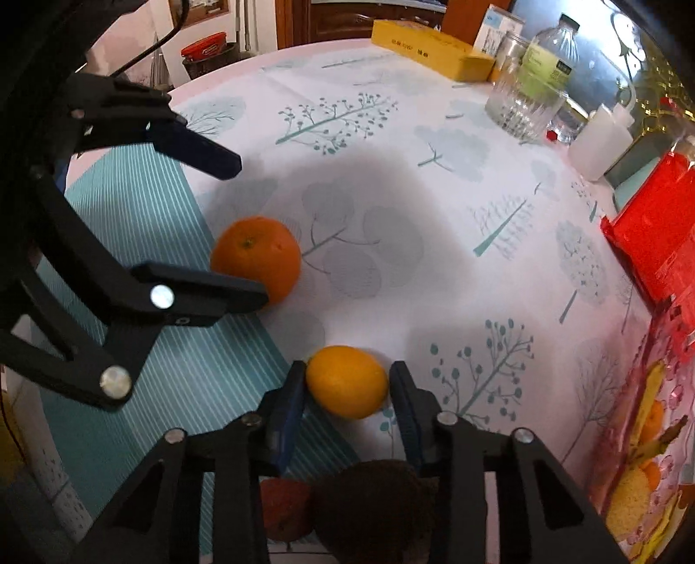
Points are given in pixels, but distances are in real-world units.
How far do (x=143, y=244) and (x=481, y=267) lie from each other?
0.749 ft

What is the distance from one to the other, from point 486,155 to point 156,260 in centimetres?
27.9

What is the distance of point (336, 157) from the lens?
0.570ft

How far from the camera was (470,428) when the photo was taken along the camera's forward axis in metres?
0.07

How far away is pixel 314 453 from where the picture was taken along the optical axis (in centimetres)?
11.5

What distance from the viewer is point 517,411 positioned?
0.415ft

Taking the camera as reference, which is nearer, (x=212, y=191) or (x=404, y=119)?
(x=212, y=191)

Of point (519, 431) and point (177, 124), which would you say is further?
point (177, 124)

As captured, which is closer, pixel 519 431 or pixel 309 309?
pixel 519 431

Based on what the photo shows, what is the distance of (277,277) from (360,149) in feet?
0.42

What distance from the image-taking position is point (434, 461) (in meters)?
0.06

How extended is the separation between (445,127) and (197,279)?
244mm

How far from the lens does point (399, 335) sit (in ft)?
0.45

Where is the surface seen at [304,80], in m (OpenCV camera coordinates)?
(-0.048, -0.239, 0.215)

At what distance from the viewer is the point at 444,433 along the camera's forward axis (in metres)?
0.07

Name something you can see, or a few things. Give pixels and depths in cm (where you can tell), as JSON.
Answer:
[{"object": "reddish fruit", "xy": [285, 505], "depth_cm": 8.4}, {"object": "dark brown fruit", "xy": [373, 503]}, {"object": "smaller yellow-orange citrus", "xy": [346, 381], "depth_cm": 10.2}]

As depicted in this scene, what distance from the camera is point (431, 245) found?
6.12 inches

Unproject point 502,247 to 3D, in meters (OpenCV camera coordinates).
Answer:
(0.107, -0.036, 0.161)
